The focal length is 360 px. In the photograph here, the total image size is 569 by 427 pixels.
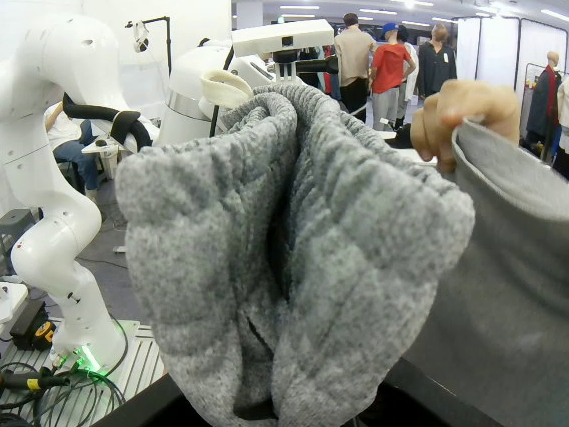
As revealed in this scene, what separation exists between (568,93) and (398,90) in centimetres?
191.4

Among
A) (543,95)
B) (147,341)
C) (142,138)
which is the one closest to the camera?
(142,138)

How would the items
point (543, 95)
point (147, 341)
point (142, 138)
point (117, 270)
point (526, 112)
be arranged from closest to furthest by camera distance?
point (142, 138) → point (147, 341) → point (117, 270) → point (543, 95) → point (526, 112)

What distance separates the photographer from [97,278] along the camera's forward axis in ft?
7.377

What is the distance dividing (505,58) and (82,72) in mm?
5757

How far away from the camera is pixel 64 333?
71.6 centimetres

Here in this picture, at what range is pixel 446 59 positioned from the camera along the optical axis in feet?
12.746

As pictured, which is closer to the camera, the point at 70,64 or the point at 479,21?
the point at 70,64

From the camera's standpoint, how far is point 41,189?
61.4 centimetres

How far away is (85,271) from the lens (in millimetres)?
706

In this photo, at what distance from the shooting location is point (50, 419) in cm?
59.3

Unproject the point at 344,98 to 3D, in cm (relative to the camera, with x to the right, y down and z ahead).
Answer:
(70.1, -135.7, 409.8)

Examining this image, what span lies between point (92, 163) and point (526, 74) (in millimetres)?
5322

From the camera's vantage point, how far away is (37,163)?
0.595 metres

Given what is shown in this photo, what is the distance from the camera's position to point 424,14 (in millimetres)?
5358

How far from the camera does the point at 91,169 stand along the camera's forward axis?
101.05 inches

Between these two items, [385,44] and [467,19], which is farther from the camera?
[467,19]

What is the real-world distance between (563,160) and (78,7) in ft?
18.293

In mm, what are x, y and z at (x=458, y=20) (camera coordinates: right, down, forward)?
(3066, -3450, 5299)

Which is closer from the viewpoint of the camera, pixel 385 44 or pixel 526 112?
pixel 385 44

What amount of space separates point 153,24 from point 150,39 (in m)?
0.118

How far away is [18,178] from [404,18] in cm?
641.1

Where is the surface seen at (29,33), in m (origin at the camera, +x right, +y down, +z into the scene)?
(-0.446, -0.311, 0.462)
